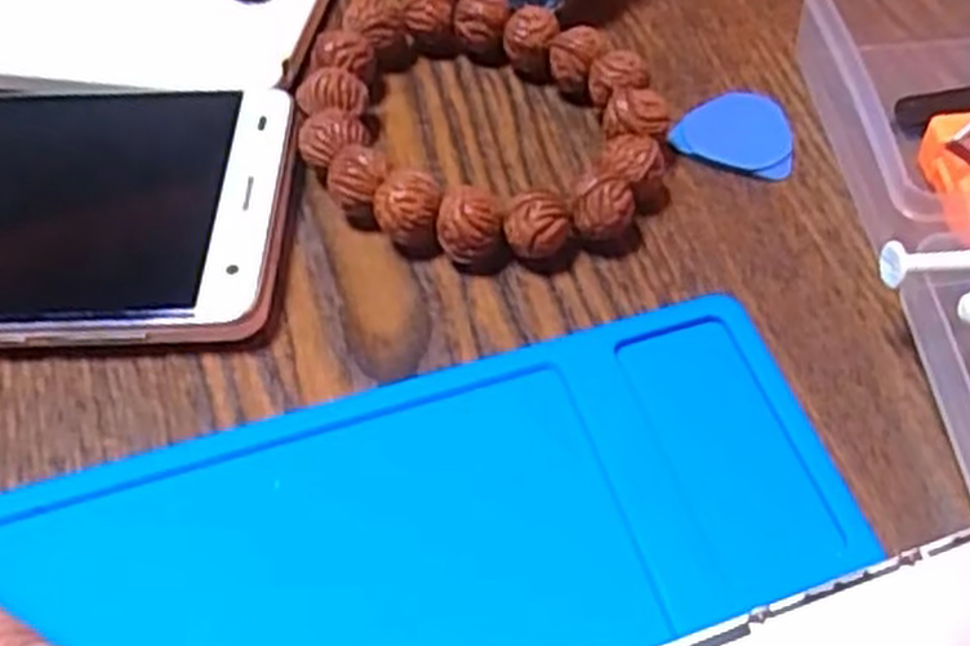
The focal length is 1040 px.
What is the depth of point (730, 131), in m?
0.25
